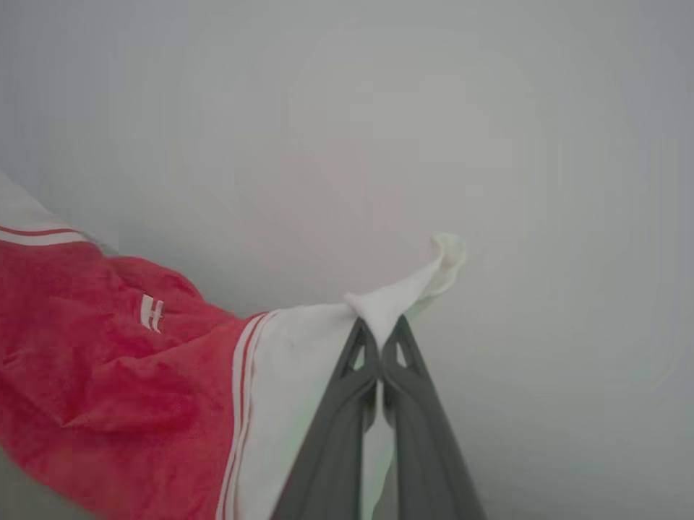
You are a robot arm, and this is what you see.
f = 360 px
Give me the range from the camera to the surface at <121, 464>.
24.7 centimeters
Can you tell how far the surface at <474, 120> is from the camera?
26.5 centimeters
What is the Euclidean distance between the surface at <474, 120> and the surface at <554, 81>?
5.8 centimeters
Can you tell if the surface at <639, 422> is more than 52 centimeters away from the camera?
no
